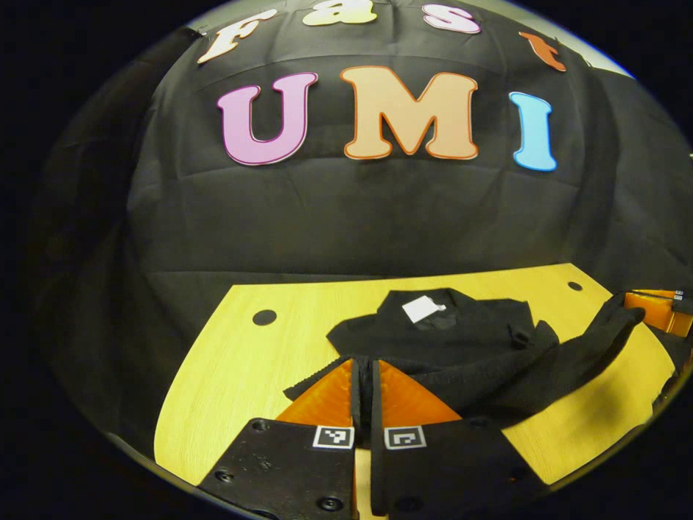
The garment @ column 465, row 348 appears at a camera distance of 32 centimetres.
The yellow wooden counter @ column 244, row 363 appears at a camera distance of 33 centimetres.
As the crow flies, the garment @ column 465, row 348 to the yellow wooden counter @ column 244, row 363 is 36 centimetres.
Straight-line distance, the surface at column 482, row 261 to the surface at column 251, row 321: 62 centimetres.
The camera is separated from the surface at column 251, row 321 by 43 centimetres.
